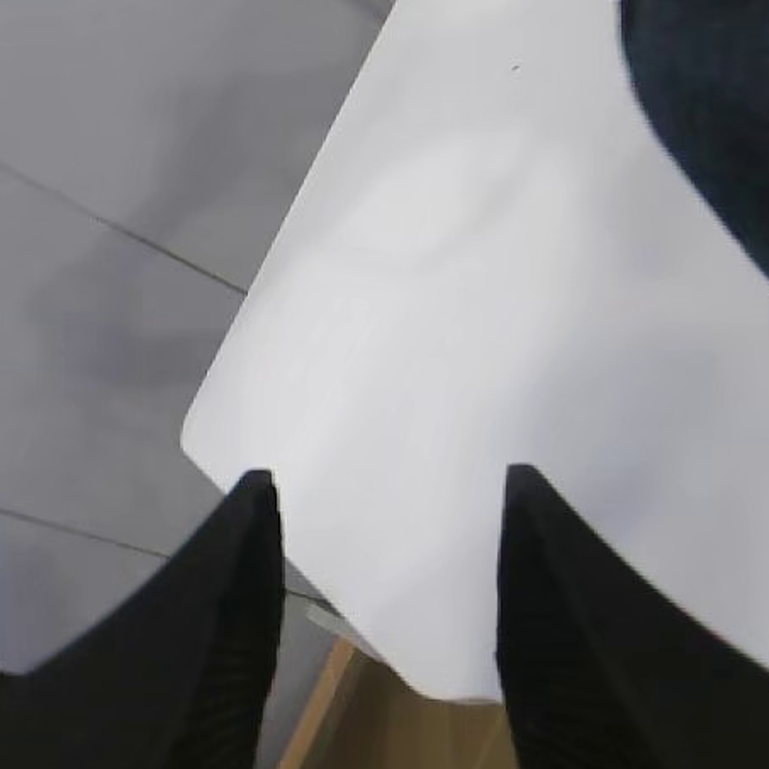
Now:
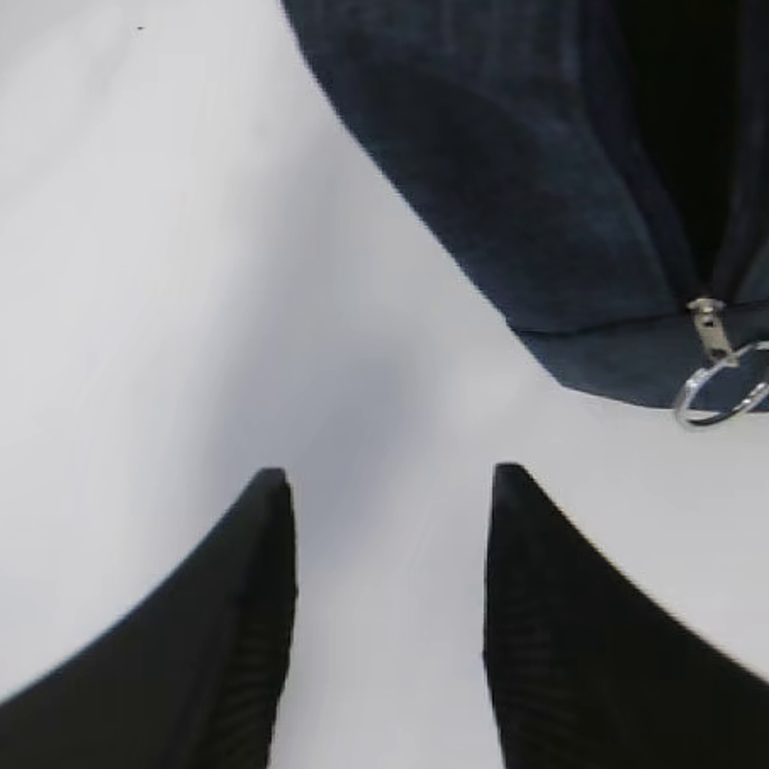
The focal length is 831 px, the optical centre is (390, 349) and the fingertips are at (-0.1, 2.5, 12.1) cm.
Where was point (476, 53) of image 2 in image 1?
[756, 84]
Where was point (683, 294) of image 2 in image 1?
out of view
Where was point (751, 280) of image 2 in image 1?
out of view
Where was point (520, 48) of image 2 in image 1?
out of view
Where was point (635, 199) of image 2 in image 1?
out of view
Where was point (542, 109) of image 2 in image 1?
out of view
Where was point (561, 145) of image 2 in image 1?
out of view
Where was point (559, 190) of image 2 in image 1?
out of view
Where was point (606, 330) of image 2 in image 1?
out of view
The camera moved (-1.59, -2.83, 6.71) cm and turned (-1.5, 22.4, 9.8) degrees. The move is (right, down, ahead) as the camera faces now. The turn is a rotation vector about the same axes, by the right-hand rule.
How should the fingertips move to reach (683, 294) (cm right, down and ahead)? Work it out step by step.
Match in image 1: out of view, so can't triangulate
Depth ≈ 17.2 cm
Right of the camera = (x − centre x) × depth / focal length = (683 − 390) × 17.2 / 831 = 6.1 cm
Down from the camera = (y − centre y) × depth / focal length = (294 − 349) × 17.2 / 831 = -1.1 cm
From the fingertips = (right, down, depth) − fingertips = (6.1, -1.1, 17.2) − (-0.1, 2.5, 12.1) = (6.2, -3.6, 5.1) cm
Between the fingers? no
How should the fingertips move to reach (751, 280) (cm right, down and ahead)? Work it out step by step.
Match in image 1: out of view, so can't triangulate
Depth ≈ 15.7 cm
Right of the camera = (x − centre x) × depth / focal length = (751 − 390) × 15.7 / 831 = 6.8 cm
Down from the camera = (y − centre y) × depth / focal length = (280 − 349) × 15.7 / 831 = -1.3 cm
From the fingertips = (right, down, depth) − fingertips = (6.8, -1.3, 15.7) − (-0.1, 2.5, 12.1) = (6.9, -3.8, 3.6) cm
Between the fingers? no
